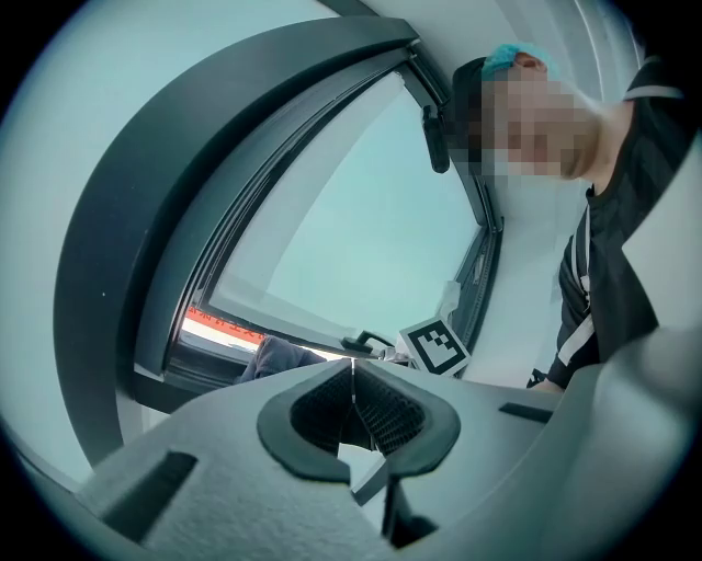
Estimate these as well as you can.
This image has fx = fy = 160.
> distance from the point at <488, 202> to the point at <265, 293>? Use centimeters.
85.1 centimeters
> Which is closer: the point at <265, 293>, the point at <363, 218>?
the point at <265, 293>
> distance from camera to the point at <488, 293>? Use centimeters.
62.4 centimeters
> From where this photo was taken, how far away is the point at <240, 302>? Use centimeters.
29.2 centimeters
